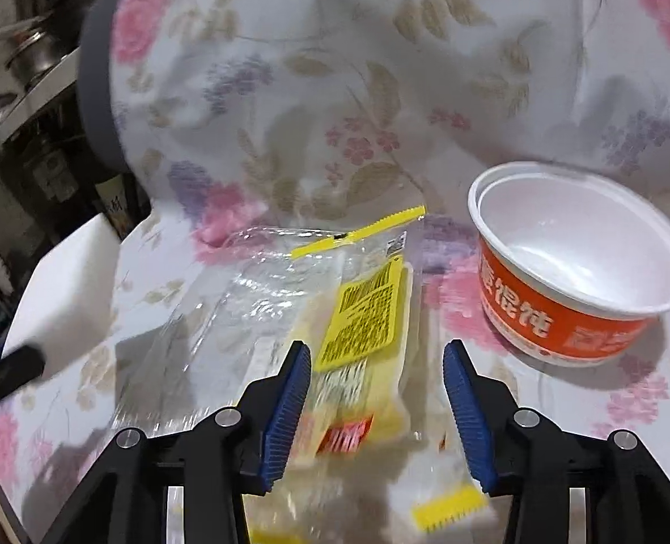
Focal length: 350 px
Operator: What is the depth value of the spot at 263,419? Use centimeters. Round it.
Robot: 8
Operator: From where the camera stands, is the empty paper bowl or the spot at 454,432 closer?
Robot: spot at 454,432
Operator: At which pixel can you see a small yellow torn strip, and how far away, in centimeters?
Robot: 447,506, 13 cm
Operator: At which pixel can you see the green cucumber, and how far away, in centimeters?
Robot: green cucumber not visible
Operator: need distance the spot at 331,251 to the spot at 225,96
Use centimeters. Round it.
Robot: 15
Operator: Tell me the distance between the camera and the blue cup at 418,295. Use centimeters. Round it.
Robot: not in view
